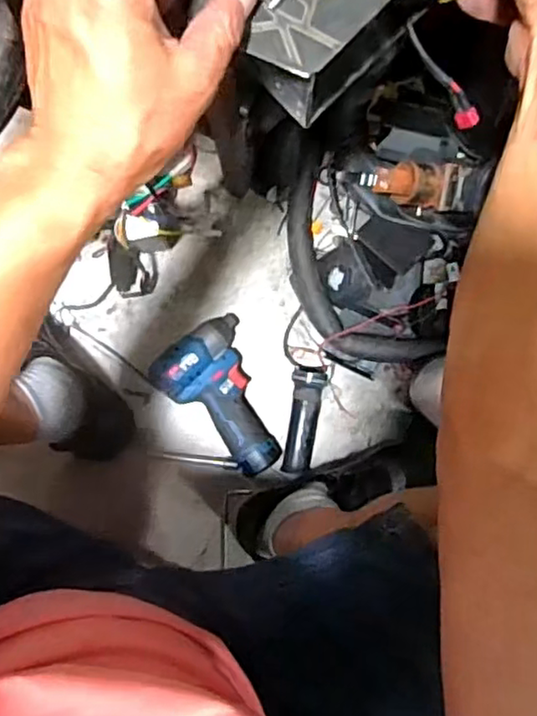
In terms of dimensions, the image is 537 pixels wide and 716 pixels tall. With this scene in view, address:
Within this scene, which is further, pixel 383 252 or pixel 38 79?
pixel 383 252

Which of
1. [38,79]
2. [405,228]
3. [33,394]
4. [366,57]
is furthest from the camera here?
[405,228]

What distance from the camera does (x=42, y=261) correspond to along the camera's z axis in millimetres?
315

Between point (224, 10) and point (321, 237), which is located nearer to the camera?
point (224, 10)

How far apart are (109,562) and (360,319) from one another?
42.0 centimetres

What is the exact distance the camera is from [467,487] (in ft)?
1.083

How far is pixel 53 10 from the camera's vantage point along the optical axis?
30.3cm

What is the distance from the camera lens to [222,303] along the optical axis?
819 mm

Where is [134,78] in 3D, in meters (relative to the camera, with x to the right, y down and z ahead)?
(-0.063, -0.131, 0.308)

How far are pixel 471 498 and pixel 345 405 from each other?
1.603 feet

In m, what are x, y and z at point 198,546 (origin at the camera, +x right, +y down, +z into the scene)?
(-0.090, 0.243, 0.809)

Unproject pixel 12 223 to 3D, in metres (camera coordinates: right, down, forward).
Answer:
(-0.124, -0.064, 0.312)

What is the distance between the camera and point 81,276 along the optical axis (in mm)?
812

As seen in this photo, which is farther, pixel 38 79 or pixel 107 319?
pixel 107 319

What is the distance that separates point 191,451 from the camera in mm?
816

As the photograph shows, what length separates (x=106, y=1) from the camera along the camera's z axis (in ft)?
0.954

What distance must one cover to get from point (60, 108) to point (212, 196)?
0.509m

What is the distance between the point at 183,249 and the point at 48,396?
259 mm

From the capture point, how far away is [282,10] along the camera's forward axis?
35.8 centimetres

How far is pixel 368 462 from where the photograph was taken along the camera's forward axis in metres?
0.721

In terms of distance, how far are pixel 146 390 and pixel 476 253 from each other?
53.4cm

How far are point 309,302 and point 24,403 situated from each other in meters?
0.352

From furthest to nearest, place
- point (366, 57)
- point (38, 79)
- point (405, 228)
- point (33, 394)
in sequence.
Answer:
point (405, 228) → point (33, 394) → point (366, 57) → point (38, 79)
